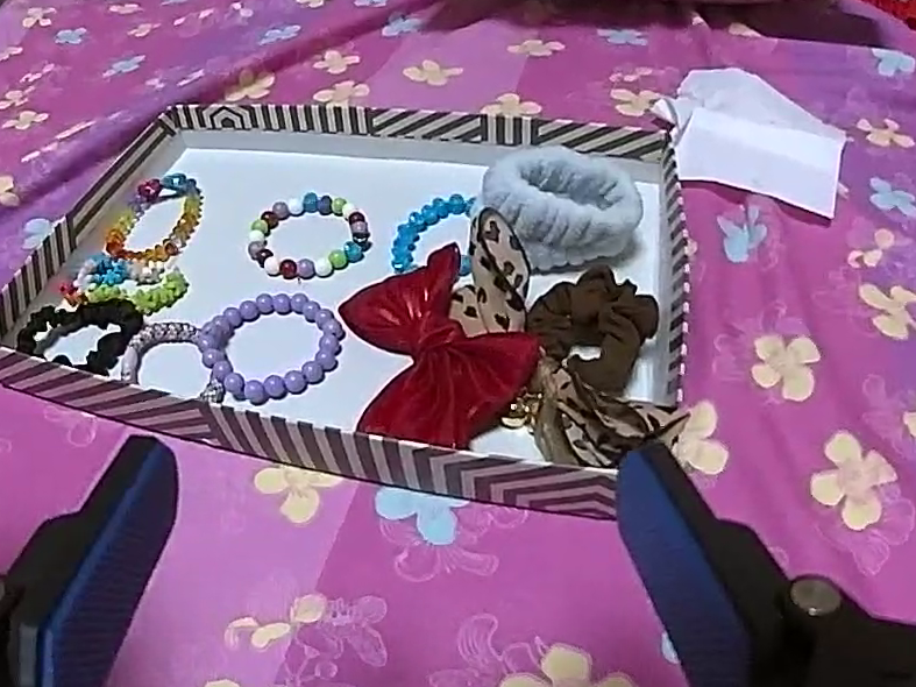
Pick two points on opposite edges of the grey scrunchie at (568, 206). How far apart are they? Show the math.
True size ≈ 6.0 cm
Edges: (552, 147), (572, 266)
Size in the image = √((572 - 552)² + (266 - 147)²) = 121 px
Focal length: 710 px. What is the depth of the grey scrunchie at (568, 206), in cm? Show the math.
Distance from the camera = focal length × true size / size in the image = 710 × 6.0 / 121 = 35.2 cm
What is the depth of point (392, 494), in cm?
27.6
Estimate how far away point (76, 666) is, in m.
0.070
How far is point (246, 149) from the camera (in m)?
0.479
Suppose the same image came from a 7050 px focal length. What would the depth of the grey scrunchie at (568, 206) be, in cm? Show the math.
Distance from the camera = focal length × true size / size in the image = 7050 × 6.0 / 121 = 349.6 cm
